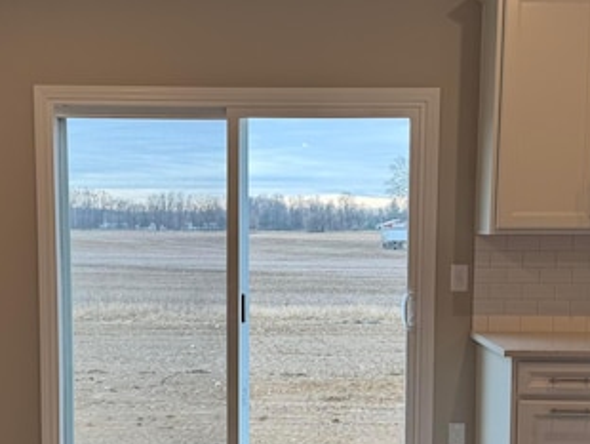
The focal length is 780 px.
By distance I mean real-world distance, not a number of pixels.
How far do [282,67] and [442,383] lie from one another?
1.61 meters

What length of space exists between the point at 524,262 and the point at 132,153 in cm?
185

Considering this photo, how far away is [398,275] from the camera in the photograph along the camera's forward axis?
3.62 metres

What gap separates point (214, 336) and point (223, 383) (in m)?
0.23

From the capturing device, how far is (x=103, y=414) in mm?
3626

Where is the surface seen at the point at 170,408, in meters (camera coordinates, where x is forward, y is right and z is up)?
(3.63, -0.59, -0.89)

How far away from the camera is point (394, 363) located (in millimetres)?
3619

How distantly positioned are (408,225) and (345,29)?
91 cm

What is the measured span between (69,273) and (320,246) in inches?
46.5

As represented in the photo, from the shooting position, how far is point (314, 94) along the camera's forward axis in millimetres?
3531

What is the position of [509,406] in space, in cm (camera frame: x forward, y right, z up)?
(308, 85, -74)

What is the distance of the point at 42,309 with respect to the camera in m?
3.49

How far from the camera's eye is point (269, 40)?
356 centimetres

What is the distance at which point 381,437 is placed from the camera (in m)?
3.64

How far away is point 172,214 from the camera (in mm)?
3632

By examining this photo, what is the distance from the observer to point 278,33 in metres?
3.56

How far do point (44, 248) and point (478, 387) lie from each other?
81.5 inches

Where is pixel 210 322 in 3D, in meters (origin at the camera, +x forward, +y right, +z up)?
(3.62, -0.40, -0.48)
